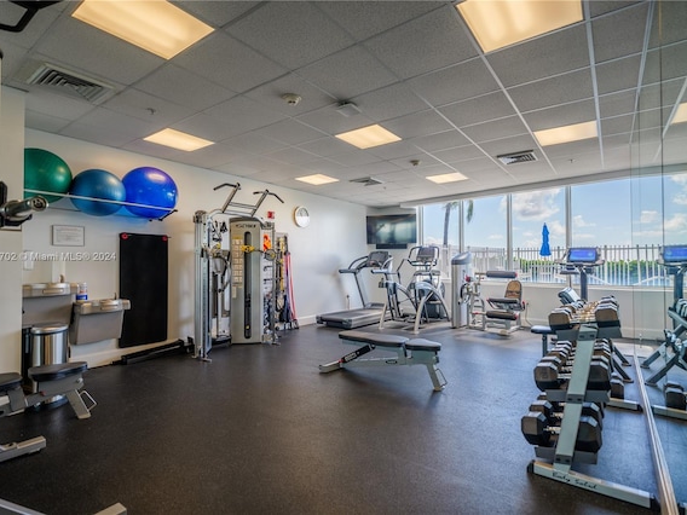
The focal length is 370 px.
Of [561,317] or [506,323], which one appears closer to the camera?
[561,317]

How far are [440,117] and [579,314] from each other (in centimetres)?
238

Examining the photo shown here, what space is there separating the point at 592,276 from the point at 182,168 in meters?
7.13

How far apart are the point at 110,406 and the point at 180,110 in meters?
2.88

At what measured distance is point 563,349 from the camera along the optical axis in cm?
274

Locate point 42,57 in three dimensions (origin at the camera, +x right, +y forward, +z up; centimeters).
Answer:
(-226, 279, 151)

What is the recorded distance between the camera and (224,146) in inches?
190

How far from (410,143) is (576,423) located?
11.7ft

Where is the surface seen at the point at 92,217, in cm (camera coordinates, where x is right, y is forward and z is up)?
(-315, 463, 51)

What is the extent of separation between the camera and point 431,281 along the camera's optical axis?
747 cm

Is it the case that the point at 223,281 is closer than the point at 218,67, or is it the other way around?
the point at 218,67

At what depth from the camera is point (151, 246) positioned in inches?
204

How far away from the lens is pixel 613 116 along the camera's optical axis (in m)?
3.84

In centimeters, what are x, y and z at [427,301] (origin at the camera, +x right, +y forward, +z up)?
(180, 782, -95)

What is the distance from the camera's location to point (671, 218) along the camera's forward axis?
2.39 m

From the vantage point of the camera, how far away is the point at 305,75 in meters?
3.03

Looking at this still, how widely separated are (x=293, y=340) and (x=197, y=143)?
3312 millimetres

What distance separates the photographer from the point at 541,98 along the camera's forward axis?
343 cm

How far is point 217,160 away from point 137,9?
10.3 ft

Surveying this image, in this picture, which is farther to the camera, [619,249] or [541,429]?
[619,249]

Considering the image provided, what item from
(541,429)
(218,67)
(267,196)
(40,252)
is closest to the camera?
(541,429)

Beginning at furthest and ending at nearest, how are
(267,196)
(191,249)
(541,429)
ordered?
1. (267,196)
2. (191,249)
3. (541,429)

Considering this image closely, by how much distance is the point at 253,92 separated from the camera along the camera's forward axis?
3.33m
